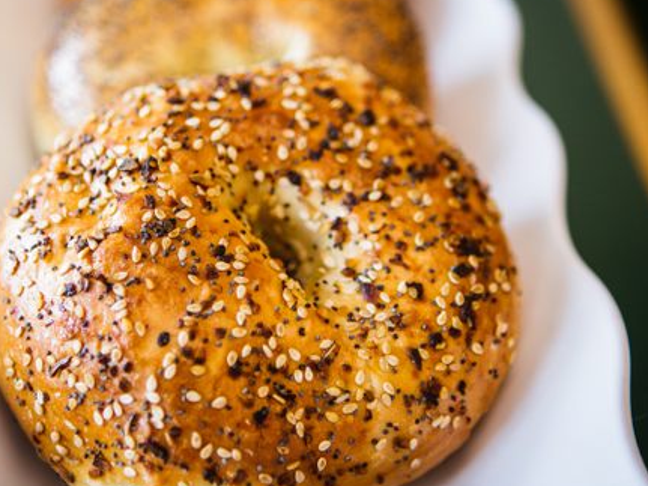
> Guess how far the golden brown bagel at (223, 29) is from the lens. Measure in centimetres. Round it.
Estimated at 36 centimetres.
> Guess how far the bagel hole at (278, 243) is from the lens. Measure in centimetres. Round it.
Estimated at 30 centimetres.
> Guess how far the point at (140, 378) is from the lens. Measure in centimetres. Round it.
Estimated at 27 centimetres.
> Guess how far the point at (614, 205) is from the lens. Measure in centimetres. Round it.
Estimated at 37 centimetres.
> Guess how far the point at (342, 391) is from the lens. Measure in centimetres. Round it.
Estimated at 27 centimetres.
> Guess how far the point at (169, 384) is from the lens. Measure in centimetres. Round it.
Estimated at 26 centimetres.
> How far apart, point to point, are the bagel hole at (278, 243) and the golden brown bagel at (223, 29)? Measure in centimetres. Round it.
approx 9 centimetres
